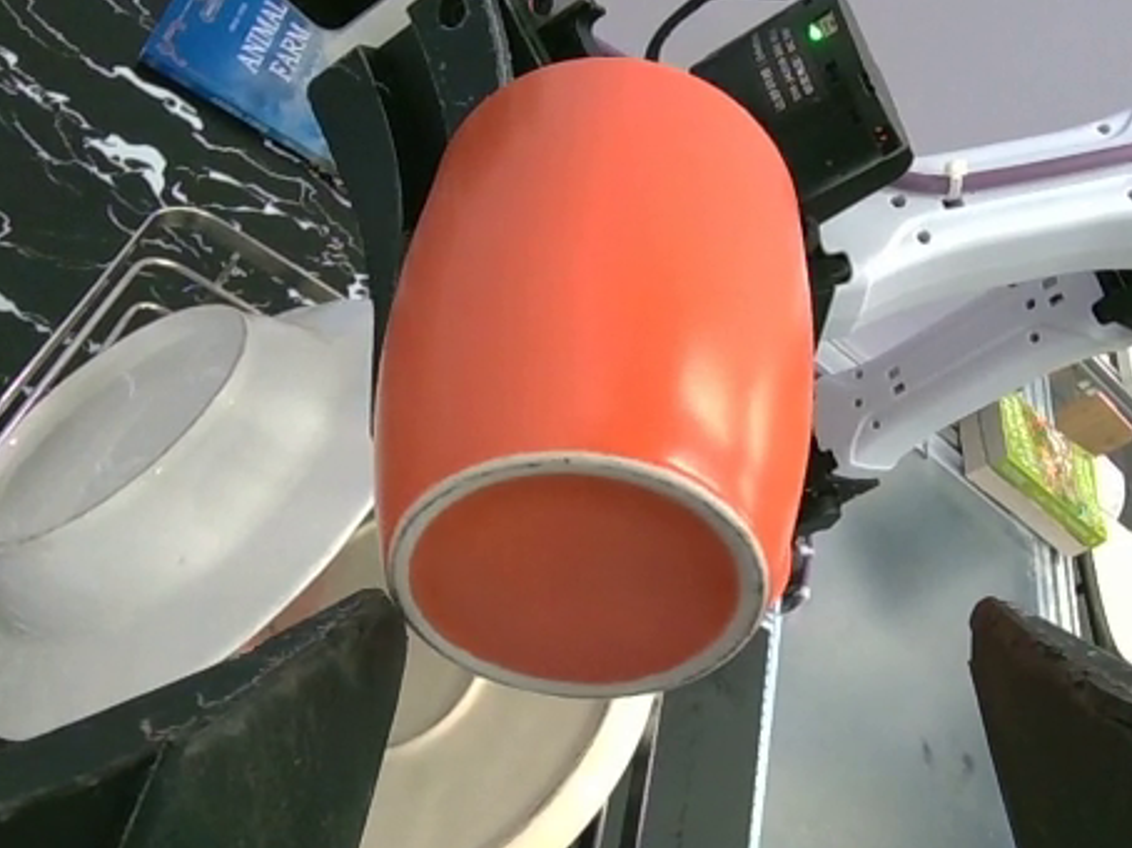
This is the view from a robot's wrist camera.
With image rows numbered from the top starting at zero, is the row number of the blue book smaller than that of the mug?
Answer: Yes.
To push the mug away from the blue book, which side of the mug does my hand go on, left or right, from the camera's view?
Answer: Left.
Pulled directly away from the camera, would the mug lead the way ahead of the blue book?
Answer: No.
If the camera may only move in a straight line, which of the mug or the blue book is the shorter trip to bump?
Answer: The mug.
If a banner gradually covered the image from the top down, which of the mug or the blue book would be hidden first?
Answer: The blue book.
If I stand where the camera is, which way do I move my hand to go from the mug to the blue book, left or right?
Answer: Left.
